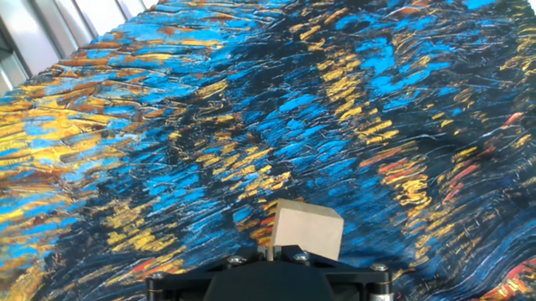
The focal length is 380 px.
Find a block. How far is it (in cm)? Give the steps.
Position in the image: (307, 222)
Edges: (275, 222), (341, 235)
Span in the image = √((341 − 275)² + (235 − 222)²) = 67 px
Physical span ≈ 6.2 cm
Depth = focal length × physical span ÷ span in the image = 380 × 6.2 ÷ 67 = 35.2 cm
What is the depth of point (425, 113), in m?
0.40
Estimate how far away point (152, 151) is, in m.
0.40
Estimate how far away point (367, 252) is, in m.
0.40
